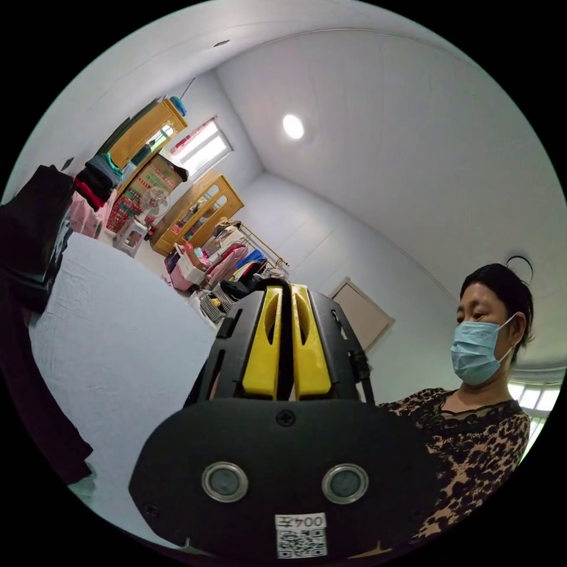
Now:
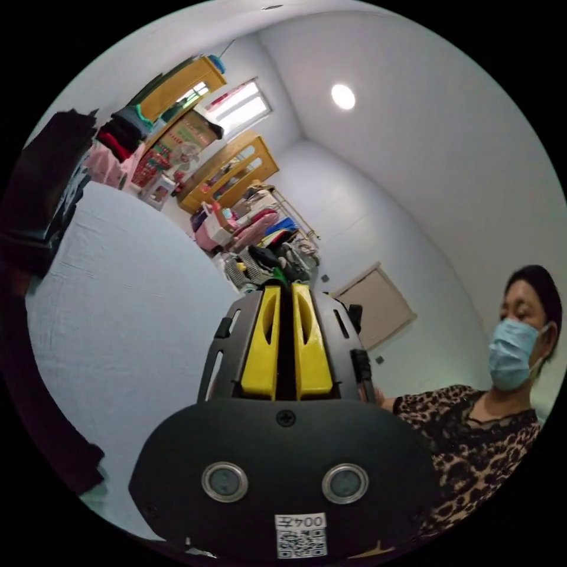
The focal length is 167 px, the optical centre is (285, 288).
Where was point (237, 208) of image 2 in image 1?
[208, 246]
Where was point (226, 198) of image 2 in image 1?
[196, 238]
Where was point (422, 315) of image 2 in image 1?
[400, 319]
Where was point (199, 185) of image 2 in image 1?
[171, 227]
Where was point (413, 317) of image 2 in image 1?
[391, 322]
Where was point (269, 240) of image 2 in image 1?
[240, 273]
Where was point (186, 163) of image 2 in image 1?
[156, 208]
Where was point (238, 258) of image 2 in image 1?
[212, 295]
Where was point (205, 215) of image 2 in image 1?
[178, 256]
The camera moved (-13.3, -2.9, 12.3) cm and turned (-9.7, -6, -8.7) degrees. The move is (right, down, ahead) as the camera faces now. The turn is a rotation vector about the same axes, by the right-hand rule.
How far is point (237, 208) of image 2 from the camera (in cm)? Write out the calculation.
Match in image 1: (208, 246)
Lens distortion: too large to triangulate
Estimated depth: about 324.8 cm
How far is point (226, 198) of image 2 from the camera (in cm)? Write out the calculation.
Match in image 1: (196, 238)
Lens distortion: too large to triangulate
Estimated depth: about 348.7 cm
